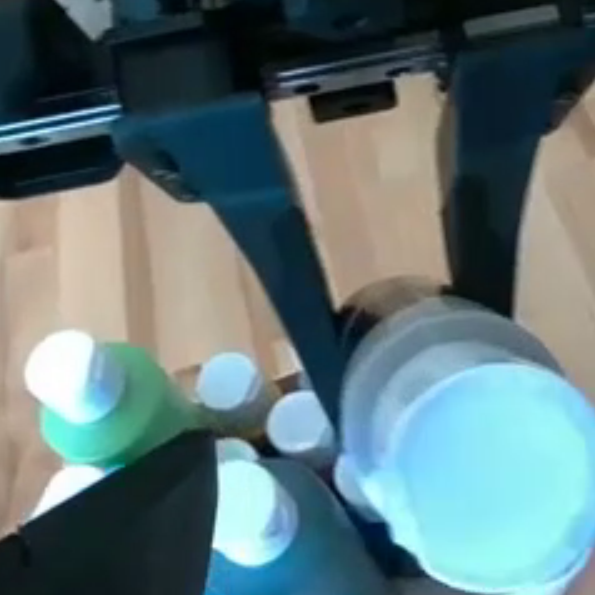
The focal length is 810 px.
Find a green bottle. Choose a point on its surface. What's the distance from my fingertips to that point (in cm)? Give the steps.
Where the fingertips would meet: pixel (427, 466), depth ≈ 11.0 cm
Green bottle: pixel (113, 406), depth ≈ 28.7 cm
Forward = object depth − fingertip depth = 28.7 − 11.0 = 17.7 cm
Right of the fingertips ≈ -9.5 cm
Down from the fingertips ≈ 1.0 cm
Distance = √(forward² + right² + down²) = √(17.7² + (-9.5)² + 1.0²) = 20.1 cm
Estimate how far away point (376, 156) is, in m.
0.52
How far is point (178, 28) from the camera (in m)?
0.15
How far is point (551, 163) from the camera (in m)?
0.49
